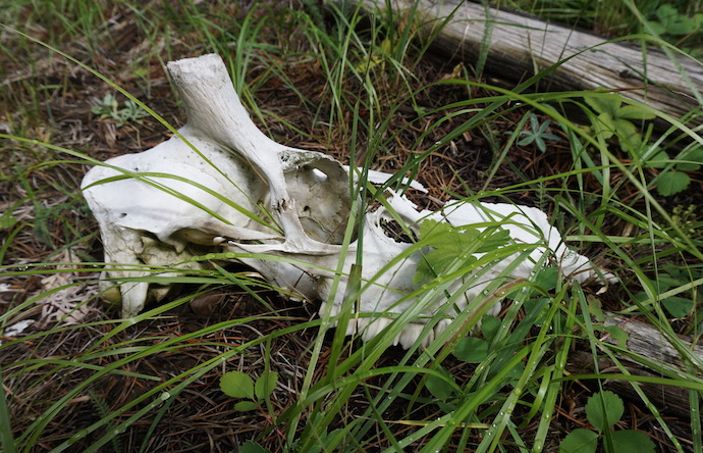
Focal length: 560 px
measured depth of the broad green leaf @ (451, 247) - 359 millimetres
the skull jaw bone @ (269, 214) distance from viewpoint - 421 millimetres
point (115, 235) depth - 409 millimetres
point (241, 187) depth (from camera) - 436 millimetres
farthest of point (116, 145) and point (670, 182) - point (116, 145)
